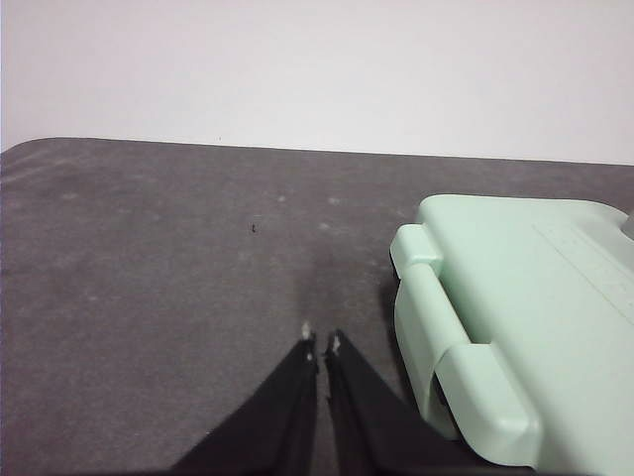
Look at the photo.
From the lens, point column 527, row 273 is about 0.26m away.
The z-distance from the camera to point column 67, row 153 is 0.62m.
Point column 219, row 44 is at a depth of 0.63m.
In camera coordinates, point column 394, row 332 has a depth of 0.34m.
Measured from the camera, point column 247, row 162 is 0.64m away.
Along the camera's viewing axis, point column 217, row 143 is 0.70m out.
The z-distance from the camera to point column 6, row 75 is 0.63m.
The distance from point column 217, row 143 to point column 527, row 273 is 0.55m.
